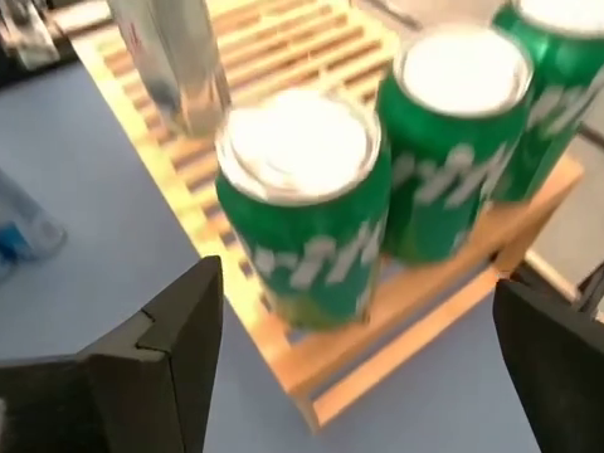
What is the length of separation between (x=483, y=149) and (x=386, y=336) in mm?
271

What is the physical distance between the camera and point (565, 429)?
0.07m

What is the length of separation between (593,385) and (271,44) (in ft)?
1.28

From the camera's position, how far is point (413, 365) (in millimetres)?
370

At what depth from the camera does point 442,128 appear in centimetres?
14.9

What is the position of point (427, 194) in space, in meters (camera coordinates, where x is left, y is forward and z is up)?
(-0.056, 0.176, 0.014)

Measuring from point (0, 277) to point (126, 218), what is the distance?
0.450 ft

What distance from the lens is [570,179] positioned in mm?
272

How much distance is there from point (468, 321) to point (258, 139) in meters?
0.33

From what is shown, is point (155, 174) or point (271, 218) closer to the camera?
point (271, 218)

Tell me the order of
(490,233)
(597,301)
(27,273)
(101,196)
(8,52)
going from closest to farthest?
(490,233) < (597,301) < (27,273) < (101,196) < (8,52)

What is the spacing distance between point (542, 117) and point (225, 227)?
19.8 cm

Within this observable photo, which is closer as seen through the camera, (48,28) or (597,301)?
(597,301)

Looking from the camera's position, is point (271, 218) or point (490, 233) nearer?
point (271, 218)

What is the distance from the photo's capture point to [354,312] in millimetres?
208

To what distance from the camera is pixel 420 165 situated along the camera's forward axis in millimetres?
164

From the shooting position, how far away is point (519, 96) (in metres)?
0.15

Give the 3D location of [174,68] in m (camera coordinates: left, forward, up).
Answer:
(0.087, 0.292, 0.109)

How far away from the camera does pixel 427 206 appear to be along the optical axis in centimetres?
18.3

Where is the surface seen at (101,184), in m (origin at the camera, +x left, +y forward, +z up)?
(0.251, 0.543, 0.053)

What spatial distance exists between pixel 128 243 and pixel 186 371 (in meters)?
0.45

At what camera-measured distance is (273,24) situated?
41.0 cm

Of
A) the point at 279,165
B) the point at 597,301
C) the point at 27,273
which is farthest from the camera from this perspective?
the point at 27,273
